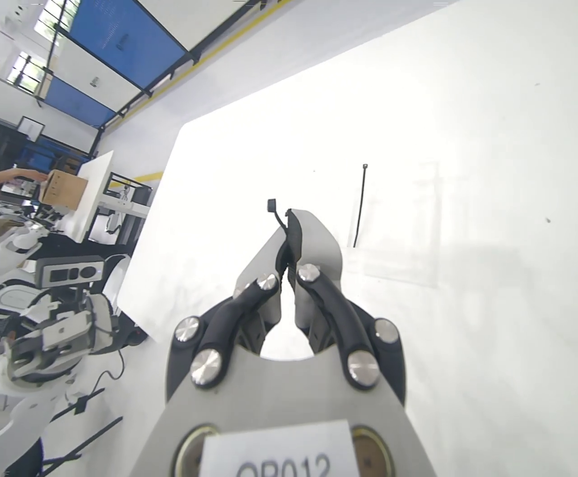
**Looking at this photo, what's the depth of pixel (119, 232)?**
6.7 ft

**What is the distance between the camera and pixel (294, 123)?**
1.2 ft

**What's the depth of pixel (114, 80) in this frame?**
9.6 ft

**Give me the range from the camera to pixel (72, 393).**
6.6 ft

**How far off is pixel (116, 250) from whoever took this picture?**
6.0 ft

